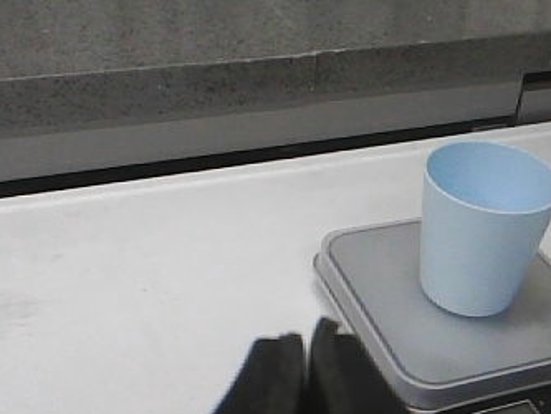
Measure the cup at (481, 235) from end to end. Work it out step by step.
Physical size ≈ 10.1 cm
Edge pixels: (466, 315), (500, 145)
Size in the image = √((500 − 466)² + (315 − 145)²) = 173 px
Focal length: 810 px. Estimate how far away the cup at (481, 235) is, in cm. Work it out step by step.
Depth = focal length × physical size / size in the image = 810 × 10.1 / 173 = 47.3 cm
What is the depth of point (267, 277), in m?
0.549
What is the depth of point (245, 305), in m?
0.524
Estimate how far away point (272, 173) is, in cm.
66.2
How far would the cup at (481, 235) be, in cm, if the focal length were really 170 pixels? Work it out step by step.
Depth = focal length × physical size / size in the image = 170 × 10.1 / 173 = 9.9 cm
